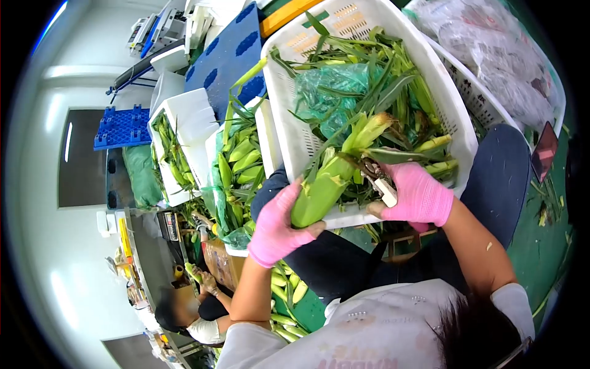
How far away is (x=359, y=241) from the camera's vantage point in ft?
2.50

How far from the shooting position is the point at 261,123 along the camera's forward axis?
64.6 cm

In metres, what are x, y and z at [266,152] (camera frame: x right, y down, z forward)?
(-0.089, -0.098, 0.639)

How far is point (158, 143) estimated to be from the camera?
3.641 ft

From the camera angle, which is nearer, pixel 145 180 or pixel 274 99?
pixel 274 99

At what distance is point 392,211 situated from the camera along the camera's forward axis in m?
0.22

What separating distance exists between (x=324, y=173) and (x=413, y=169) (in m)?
0.13

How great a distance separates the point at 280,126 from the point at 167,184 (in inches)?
47.61

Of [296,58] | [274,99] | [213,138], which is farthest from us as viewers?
[213,138]

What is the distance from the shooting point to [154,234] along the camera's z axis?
1925 millimetres

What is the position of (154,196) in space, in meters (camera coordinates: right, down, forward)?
(-1.388, 0.151, 1.524)

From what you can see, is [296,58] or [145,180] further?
[145,180]

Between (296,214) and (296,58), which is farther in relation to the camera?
(296,58)

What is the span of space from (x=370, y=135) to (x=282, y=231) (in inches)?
7.31

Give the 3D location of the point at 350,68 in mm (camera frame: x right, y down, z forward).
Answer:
(170, -333, 465)

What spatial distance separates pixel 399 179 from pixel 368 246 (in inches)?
24.59

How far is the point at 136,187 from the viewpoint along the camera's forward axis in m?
1.42

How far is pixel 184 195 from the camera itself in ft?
4.09

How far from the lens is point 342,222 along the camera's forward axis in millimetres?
428

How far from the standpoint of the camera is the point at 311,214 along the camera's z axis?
27.9 cm

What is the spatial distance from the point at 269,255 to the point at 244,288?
10.8cm

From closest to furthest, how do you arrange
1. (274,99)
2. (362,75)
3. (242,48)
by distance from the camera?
(362,75) < (274,99) < (242,48)

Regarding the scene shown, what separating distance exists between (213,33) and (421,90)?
7.044 feet
